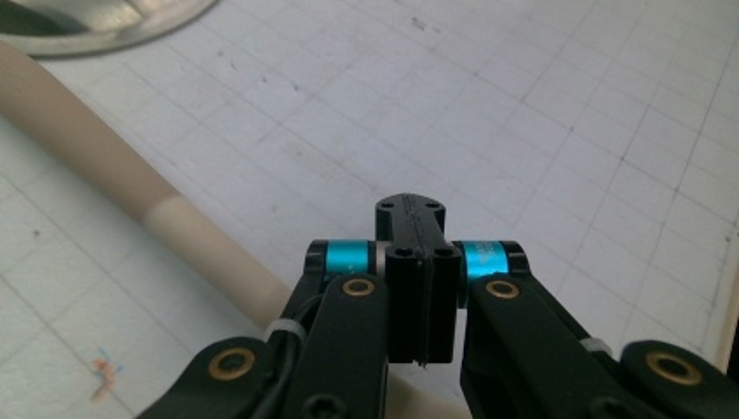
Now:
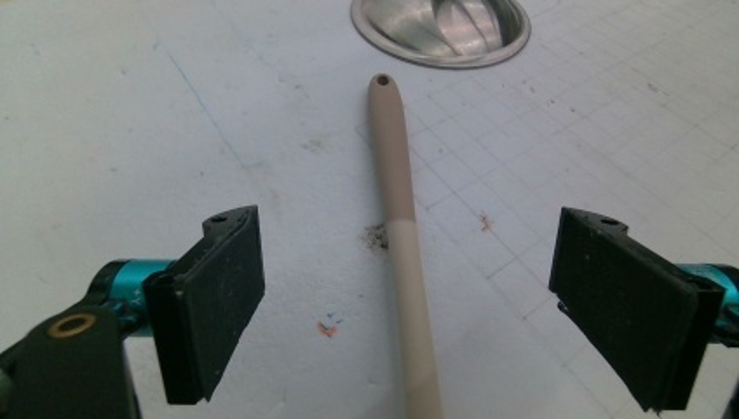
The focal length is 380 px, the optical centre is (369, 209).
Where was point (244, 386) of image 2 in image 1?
out of view
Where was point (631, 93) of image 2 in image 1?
[388, 38]
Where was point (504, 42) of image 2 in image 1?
out of view
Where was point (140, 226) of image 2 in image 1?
out of view
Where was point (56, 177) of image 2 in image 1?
out of view
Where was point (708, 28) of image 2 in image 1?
out of view
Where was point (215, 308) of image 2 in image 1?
on the gripper
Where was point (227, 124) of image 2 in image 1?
out of view
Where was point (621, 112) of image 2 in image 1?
[371, 75]
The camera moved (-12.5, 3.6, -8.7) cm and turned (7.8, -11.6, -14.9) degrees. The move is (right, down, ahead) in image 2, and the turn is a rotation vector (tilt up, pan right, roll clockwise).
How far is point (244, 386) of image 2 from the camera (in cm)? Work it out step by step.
In image 1: out of view, so can't triangulate
Estimated depth ≈ 15.1 cm
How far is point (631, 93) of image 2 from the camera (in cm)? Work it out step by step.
In image 1: (388, 38)
Lens distortion: small
With the camera's turn undone = (388, 38) rotated by (-7.8, 11.6, 14.9) degrees = (500, 111)
Shift in x = 500 - 631 = -131 px
Pixels from centre = 500 - 369 = 131 px
Depth = (focal length × move right - pixels from centre × move ahead) / shift = (380 × (-12.5) - 131 × (-8.7)) / (-131) = (-4750 - (-1139.7)) / (-131) = -3610.3 / (-131) = 27.6 cm
